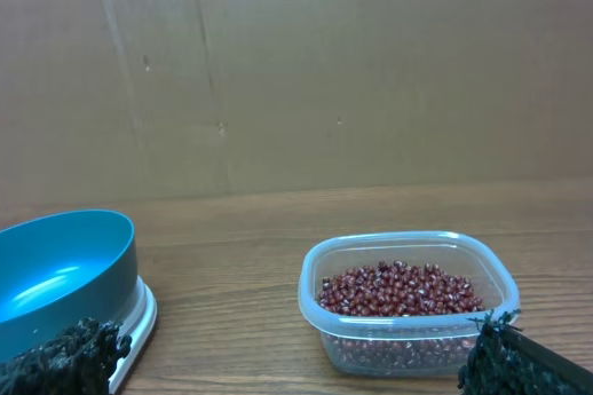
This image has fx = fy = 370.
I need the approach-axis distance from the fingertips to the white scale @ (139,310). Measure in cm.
roughly 20 centimeters

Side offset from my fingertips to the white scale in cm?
left 15 centimeters

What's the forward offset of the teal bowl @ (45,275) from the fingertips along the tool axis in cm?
roughly 24 centimeters

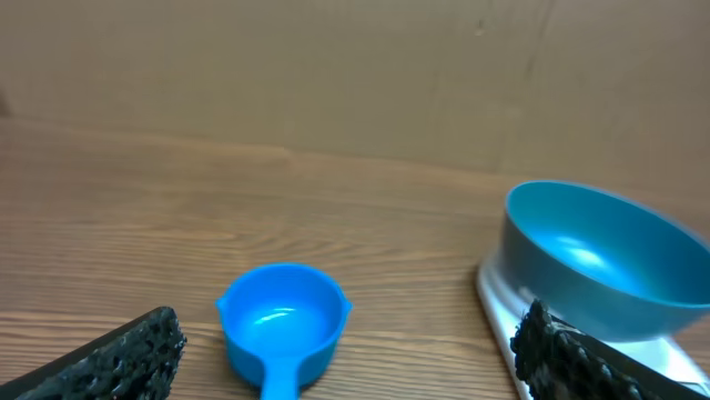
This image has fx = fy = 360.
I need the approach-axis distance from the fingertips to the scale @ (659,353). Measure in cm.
roughly 14 centimeters

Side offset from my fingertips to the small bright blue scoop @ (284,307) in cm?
left 6 centimeters

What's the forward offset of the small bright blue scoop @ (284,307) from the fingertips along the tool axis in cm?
roughly 16 centimeters

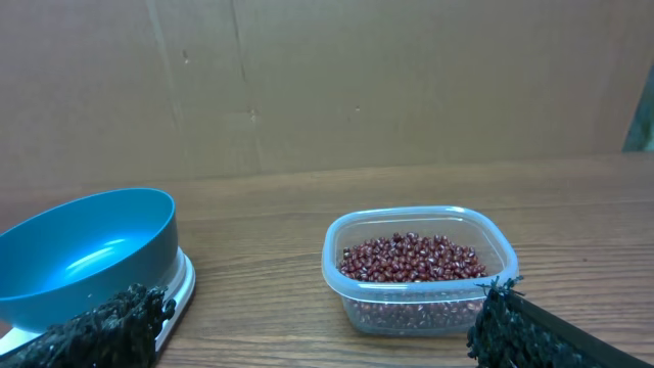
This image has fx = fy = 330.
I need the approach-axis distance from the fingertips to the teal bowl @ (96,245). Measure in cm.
roughly 24 centimeters

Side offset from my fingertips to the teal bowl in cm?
left 26 centimeters

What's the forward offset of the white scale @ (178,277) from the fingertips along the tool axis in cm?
roughly 20 centimeters

